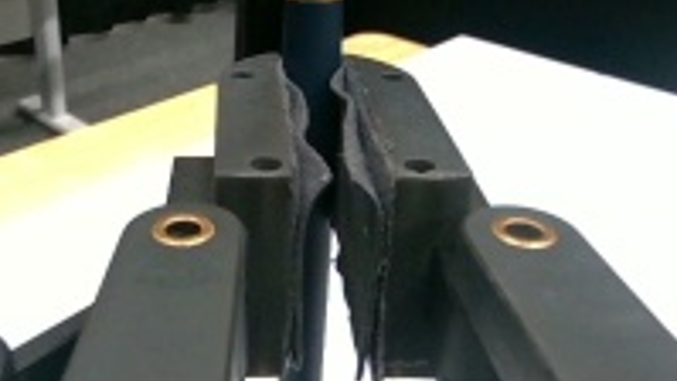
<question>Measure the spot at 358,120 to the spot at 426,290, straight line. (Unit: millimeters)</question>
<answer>Roughly 26 mm.</answer>
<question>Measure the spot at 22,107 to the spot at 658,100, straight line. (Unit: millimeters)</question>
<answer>Roughly 1846 mm.</answer>
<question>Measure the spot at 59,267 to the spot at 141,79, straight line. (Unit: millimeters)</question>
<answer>Roughly 2077 mm.</answer>
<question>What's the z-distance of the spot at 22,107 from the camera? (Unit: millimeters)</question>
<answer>Depth: 2020 mm.</answer>
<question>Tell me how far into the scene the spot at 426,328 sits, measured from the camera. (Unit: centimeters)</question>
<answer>About 8.9 cm.</answer>
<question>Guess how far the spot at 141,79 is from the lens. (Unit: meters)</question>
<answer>Roughly 2.316 m.</answer>
